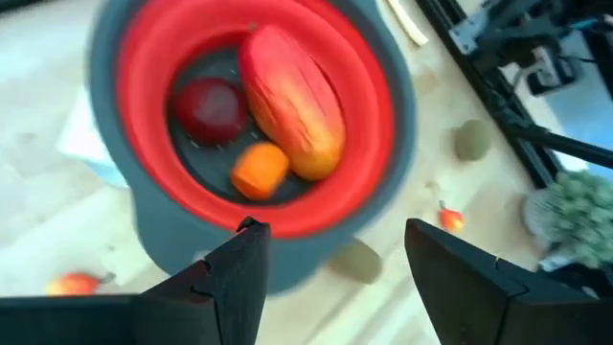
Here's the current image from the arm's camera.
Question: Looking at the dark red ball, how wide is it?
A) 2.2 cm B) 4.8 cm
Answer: B) 4.8 cm

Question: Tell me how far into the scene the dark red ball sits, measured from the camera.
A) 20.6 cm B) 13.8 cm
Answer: A) 20.6 cm

